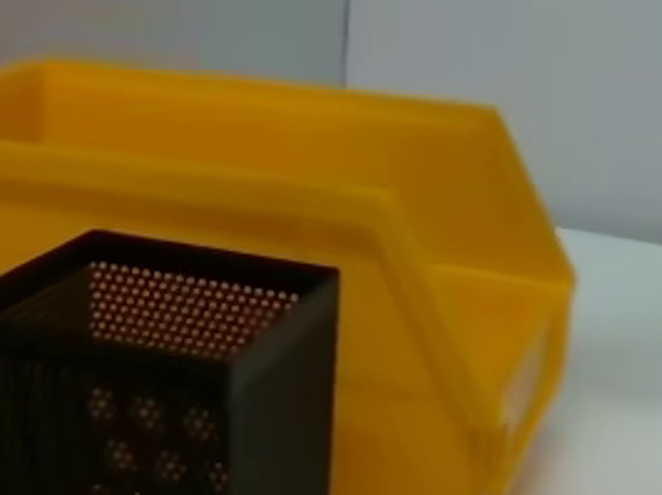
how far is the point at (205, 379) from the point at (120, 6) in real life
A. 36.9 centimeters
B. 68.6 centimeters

A

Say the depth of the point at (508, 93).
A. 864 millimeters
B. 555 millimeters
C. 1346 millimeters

A

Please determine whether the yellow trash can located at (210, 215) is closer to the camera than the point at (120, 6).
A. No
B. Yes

B

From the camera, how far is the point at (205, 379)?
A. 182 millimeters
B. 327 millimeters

B

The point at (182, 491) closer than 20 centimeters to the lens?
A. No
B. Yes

A

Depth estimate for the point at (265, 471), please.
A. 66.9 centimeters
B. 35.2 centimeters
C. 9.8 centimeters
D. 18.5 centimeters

B

